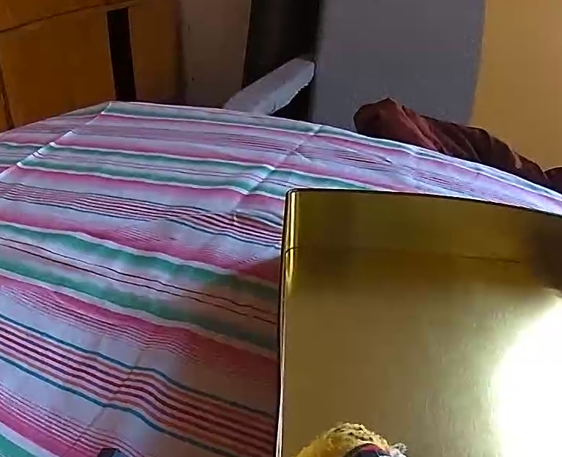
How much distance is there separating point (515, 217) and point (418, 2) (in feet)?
2.591

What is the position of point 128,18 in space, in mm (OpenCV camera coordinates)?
(-369, -568, 1039)

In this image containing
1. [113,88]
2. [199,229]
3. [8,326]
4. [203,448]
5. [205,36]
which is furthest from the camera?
[205,36]

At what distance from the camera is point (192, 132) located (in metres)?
0.559

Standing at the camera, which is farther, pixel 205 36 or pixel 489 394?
pixel 205 36

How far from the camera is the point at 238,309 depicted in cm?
28.2

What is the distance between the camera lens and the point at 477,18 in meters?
0.872

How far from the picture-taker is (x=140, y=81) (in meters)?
1.149

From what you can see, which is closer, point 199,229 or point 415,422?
point 415,422

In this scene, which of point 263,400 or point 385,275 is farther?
point 385,275

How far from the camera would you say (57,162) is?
49.5 centimetres

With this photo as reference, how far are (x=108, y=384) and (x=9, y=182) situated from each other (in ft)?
1.150

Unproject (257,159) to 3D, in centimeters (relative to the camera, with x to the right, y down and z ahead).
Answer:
(-2.4, -7.5, 48.5)

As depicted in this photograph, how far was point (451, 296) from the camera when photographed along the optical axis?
0.989ft

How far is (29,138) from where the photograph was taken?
585 millimetres

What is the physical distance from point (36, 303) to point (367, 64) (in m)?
0.908

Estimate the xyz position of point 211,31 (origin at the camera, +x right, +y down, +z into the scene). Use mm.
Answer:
(-199, -631, 1317)

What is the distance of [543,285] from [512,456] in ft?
0.569

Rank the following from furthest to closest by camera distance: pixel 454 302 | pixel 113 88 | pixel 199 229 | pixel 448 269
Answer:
pixel 113 88
pixel 199 229
pixel 448 269
pixel 454 302

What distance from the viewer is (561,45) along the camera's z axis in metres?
0.819

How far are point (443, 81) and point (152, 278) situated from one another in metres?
0.868

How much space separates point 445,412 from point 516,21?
962 millimetres

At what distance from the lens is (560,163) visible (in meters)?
0.898
